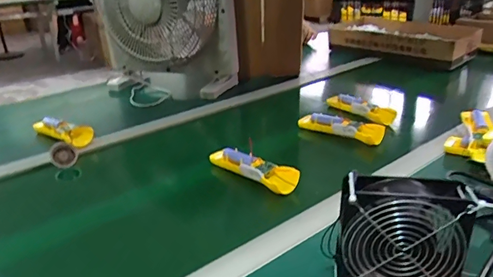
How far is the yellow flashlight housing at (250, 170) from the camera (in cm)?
68.4
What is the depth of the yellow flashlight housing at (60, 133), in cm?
83.2
